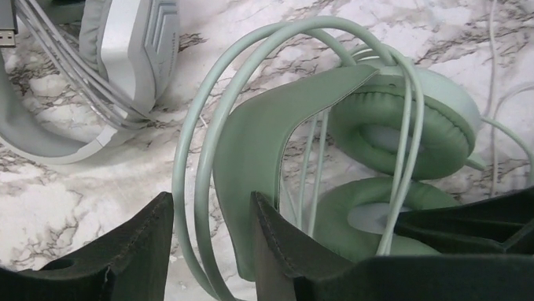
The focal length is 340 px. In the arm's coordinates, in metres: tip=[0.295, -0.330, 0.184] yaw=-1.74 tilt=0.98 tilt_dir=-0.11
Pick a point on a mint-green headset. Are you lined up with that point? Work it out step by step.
Mint-green headset: at (373, 97)
Spot straight below the gripper: (211, 200)
Offset right in the picture ~ 0.094 m
Offset up in the picture ~ 0.063 m
Picture right, in the arm's axes = (cos(yaw), sin(yaw)) = (cos(-1.74), sin(-1.74)) = (-0.168, -0.986)
Picture up, in the arm's axes = (-sin(yaw), cos(yaw)) = (0.986, -0.168)
Move = offset right * picture right + offset up * picture up = 0.094 * (-0.168, -0.986) + 0.063 * (0.986, -0.168) = (0.046, -0.103) m
Target = tip + move = (0.295, -0.330) + (0.046, -0.103) = (0.341, -0.433) m
Length of the move = sqrt(0.046**2 + (-0.103)**2) = 0.113 m
Lined up (within 0.02 m)? 0.113 >= 0.02, so no
